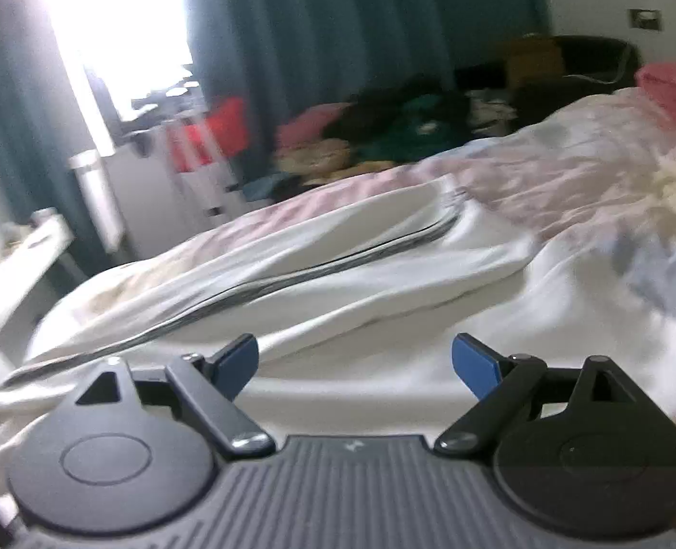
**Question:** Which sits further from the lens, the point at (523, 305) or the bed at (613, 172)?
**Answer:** the bed at (613, 172)

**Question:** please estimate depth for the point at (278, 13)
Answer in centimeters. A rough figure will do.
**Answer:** 116 cm

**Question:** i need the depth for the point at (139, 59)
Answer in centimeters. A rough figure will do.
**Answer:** 131 cm

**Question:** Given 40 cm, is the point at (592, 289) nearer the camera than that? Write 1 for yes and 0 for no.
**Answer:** 1

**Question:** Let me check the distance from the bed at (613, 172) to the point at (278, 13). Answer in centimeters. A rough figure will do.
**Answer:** 137 cm

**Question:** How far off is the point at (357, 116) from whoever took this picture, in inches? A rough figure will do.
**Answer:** 48 in

